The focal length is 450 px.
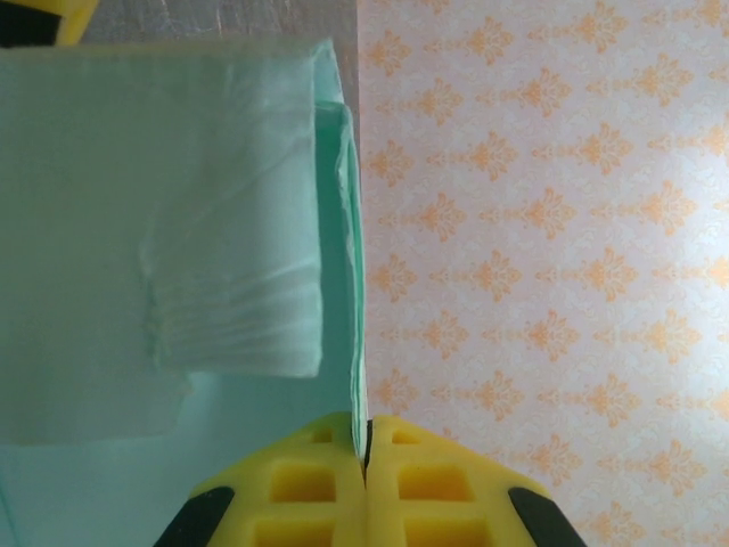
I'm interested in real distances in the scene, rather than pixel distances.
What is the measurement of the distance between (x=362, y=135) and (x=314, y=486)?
53.7 cm

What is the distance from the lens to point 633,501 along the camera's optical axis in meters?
0.49

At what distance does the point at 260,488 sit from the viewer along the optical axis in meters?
0.06

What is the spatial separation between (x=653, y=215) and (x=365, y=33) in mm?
411

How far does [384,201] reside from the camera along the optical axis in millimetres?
560

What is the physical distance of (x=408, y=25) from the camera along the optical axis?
0.56 metres

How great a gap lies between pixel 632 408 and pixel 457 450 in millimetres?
522

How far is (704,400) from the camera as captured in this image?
1.575 feet

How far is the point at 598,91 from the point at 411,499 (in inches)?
22.20

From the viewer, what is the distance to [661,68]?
49.6 centimetres

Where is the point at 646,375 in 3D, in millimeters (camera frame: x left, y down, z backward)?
(-310, 118, -493)

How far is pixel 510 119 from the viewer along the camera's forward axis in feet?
1.74

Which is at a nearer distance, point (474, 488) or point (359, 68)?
point (474, 488)

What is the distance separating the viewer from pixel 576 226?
0.51m

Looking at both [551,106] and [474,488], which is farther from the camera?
[551,106]

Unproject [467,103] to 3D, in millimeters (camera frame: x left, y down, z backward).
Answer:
(-120, -203, -541)

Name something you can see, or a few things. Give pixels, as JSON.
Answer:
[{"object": "paper box", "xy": [172, 228]}]
